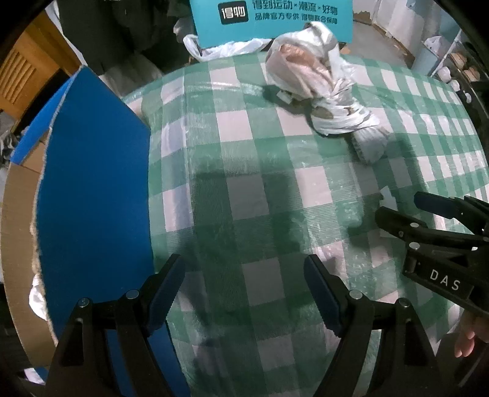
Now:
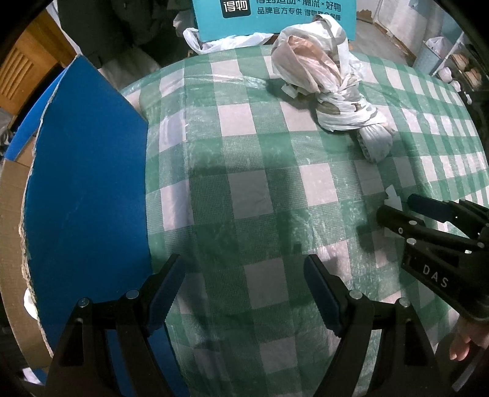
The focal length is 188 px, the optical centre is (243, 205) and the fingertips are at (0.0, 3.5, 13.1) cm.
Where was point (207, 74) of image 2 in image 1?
[206, 82]
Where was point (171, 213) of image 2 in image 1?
[173, 215]
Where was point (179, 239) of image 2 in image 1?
[181, 240]
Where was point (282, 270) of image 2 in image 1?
[278, 268]
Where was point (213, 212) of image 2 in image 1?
[212, 214]
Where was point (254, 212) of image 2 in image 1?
[252, 213]
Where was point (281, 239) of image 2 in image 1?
[277, 239]
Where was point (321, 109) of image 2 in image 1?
[315, 114]
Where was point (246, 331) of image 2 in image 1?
[245, 328]
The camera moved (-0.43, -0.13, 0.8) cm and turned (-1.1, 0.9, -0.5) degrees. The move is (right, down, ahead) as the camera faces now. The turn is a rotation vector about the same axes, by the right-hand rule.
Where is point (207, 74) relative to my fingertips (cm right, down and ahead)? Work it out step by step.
In image 1: (206, 82)
Lens distortion: too large to triangulate
Estimated depth ≈ 15.8 cm
Right of the camera ≈ -3.8 cm
Down from the camera ≈ -13.8 cm
Offset = (right, down, depth) - fingertips = (-3.8, -13.8, 15.8) - (0.0, 3.5, 13.1) = (-3.8, -17.3, 2.7) cm
Between the fingers? no
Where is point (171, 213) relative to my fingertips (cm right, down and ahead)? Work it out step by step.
In image 1: (173, 215)
Lens distortion: small
With the camera's turn undone = (173, 215) rotated by (1.1, -0.9, 0.5) degrees = (170, 211)
Parallax in y = 211 - 213 = -2 px, too small to triangulate
Estimated depth ≈ 13.9 cm
Right of the camera ≈ -5.6 cm
Down from the camera ≈ 0.5 cm
Offset = (right, down, depth) - fingertips = (-5.6, 0.5, 13.9) - (0.0, 3.5, 13.1) = (-5.6, -3.0, 0.8) cm
Between the fingers? no
